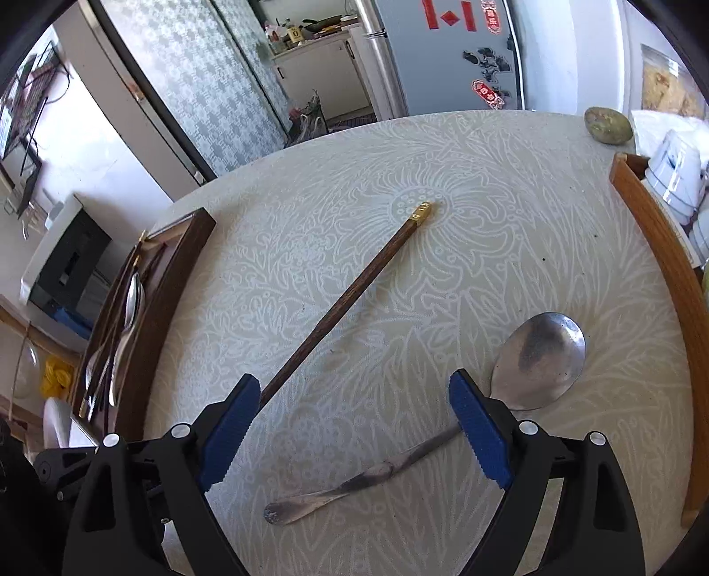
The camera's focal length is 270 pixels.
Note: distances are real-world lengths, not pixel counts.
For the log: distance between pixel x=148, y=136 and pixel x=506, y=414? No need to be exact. Straight line: 92 cm.
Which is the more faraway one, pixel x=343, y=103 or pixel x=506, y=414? Pixel x=343, y=103 is the farther one.
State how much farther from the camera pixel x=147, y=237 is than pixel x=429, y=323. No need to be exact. Just about 16 cm.
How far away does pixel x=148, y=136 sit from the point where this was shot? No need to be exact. About 51 cm from the camera.
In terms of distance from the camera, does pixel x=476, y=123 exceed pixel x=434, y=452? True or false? True.
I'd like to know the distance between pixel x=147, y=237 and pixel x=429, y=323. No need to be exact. Just about 39 cm.
